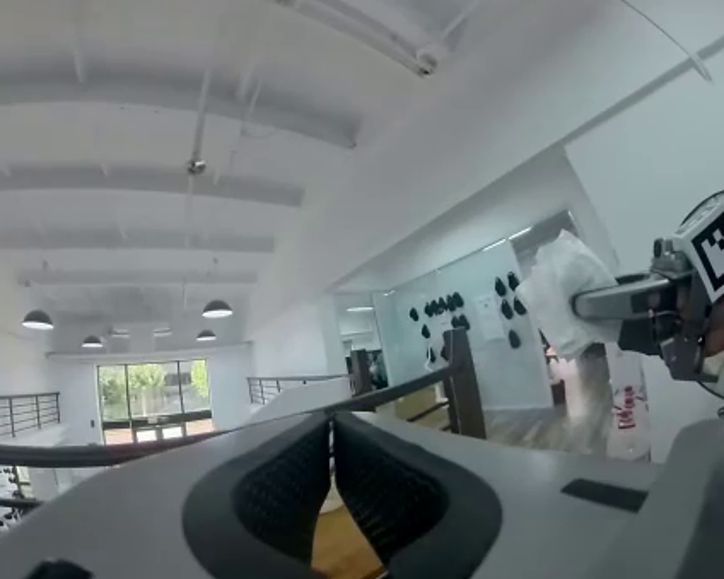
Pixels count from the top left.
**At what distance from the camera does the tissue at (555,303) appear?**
244 millimeters

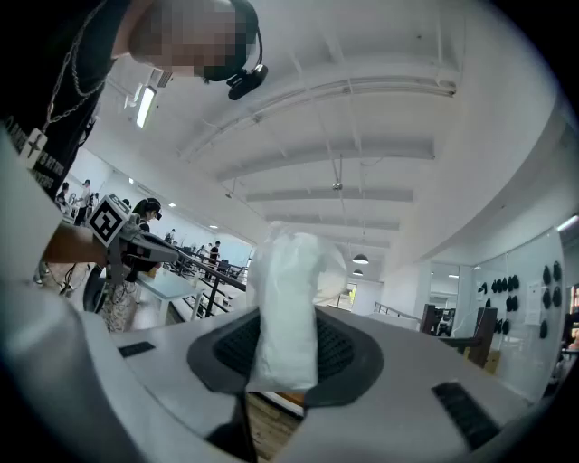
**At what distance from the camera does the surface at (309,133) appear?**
2161 millimeters

